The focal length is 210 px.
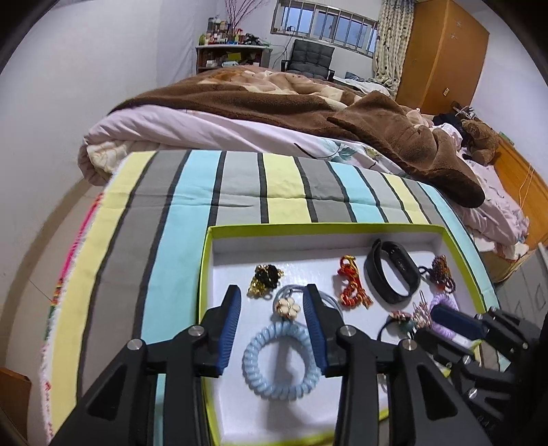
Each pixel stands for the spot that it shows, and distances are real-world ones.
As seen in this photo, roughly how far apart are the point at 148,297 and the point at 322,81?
1632 millimetres

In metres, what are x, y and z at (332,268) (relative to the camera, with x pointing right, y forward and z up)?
(0.055, 0.180, -0.028)

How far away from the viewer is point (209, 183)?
0.745ft

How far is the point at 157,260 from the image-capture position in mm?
161

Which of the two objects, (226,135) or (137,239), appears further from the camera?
(226,135)

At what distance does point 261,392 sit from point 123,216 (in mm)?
208

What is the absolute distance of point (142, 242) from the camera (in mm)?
169

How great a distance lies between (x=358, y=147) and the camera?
1.467 ft

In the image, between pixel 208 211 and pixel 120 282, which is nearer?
pixel 120 282

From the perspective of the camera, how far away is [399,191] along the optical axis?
0.288m

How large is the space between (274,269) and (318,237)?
1.95 inches

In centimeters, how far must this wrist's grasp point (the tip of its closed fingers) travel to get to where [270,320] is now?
3.0

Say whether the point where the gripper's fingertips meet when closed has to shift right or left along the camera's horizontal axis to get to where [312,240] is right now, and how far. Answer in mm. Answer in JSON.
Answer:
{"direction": "right", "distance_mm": 37}

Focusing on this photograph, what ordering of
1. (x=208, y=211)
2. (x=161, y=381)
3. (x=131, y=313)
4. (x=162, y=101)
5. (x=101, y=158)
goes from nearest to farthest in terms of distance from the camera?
1. (x=161, y=381)
2. (x=131, y=313)
3. (x=208, y=211)
4. (x=101, y=158)
5. (x=162, y=101)

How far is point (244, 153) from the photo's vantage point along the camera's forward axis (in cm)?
27.9

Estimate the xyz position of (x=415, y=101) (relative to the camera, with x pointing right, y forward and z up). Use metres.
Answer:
(1.359, 1.302, 1.261)

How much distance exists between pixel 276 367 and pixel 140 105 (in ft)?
2.028

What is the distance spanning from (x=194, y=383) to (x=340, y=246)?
0.170 meters

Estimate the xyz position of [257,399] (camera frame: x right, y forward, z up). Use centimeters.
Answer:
(-0.9, 10.7, -10.6)

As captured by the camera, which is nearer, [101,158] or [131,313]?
[131,313]

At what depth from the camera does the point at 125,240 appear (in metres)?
0.167

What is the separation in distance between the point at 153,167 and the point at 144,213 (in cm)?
8.5

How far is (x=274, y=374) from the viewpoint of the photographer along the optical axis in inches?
4.70

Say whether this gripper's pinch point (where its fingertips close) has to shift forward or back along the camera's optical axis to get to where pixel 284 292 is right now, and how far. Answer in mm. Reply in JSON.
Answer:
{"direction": "forward", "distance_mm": 24}

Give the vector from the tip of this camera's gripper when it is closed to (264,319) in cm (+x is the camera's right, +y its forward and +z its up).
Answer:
(-0.4, 1.4, -2.6)

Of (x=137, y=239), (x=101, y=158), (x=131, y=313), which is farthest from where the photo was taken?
(x=101, y=158)

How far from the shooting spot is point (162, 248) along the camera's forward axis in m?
0.169
